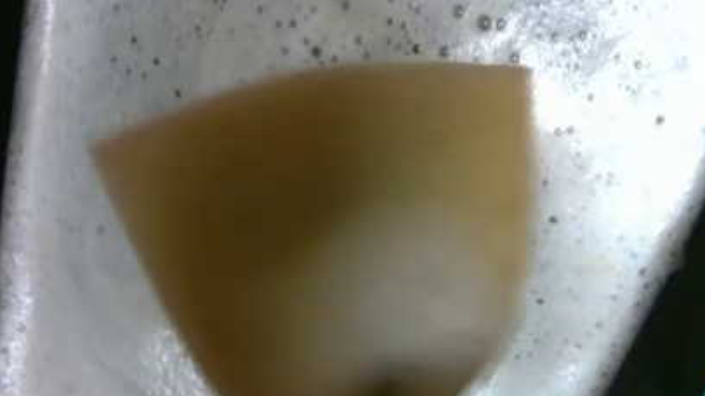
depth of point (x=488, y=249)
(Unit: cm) 14.5
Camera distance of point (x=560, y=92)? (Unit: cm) 13.7
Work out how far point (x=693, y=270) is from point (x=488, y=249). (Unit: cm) 5.3
